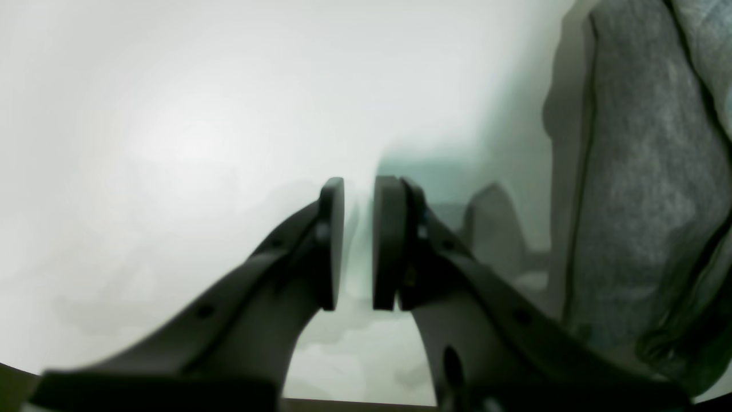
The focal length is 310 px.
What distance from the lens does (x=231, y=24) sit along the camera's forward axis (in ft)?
0.45

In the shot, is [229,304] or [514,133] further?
[514,133]

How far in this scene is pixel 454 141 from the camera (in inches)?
6.14

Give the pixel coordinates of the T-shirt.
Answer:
(640, 172)

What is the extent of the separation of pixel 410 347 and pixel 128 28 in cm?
20.8

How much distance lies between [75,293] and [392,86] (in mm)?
198

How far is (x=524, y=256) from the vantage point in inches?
6.67

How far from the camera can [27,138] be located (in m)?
0.14

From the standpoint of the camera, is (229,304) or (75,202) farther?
(75,202)

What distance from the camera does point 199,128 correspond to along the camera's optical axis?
14.7 cm

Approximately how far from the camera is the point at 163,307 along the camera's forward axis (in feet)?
0.55

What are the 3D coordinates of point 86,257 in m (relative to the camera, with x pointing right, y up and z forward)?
(-0.148, -0.025, 0.158)

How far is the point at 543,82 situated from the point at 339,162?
0.11 meters

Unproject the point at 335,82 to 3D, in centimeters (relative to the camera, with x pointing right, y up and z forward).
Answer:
(-1.8, 6.1, 14.8)

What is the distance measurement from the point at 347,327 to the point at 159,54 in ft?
0.53

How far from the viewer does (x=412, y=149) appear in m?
0.16

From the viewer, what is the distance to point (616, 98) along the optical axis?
130 mm
